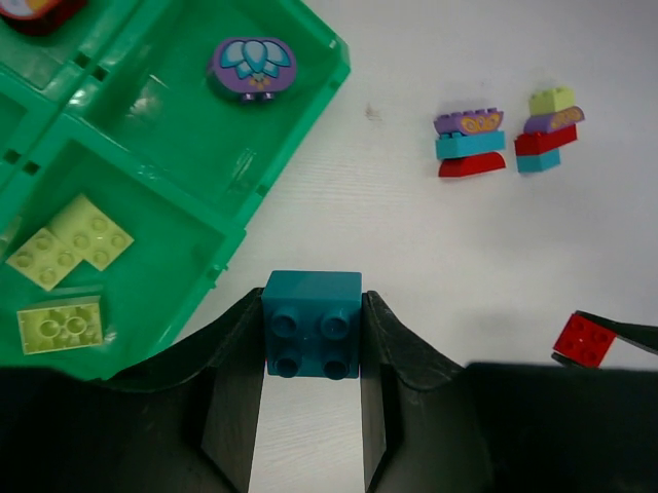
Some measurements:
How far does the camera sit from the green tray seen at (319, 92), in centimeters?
The green tray seen at (319, 92) appears at a camera distance of 27 centimeters.
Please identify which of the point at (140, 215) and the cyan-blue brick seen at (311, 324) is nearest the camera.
Of the cyan-blue brick seen at (311, 324) and the point at (140, 215), the one nearer the lens is the cyan-blue brick seen at (311, 324).
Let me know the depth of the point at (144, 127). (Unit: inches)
Measured from the camera, the point at (144, 127) is 12 inches away.
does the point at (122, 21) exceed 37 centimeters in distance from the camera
No
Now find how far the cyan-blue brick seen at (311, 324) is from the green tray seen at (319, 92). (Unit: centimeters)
A straight line from the green tray seen at (319, 92) to the cyan-blue brick seen at (311, 324) would be 19 centimeters long.
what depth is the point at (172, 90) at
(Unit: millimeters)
Seen from the camera, the point at (172, 90) lies at a depth of 298 millimeters.
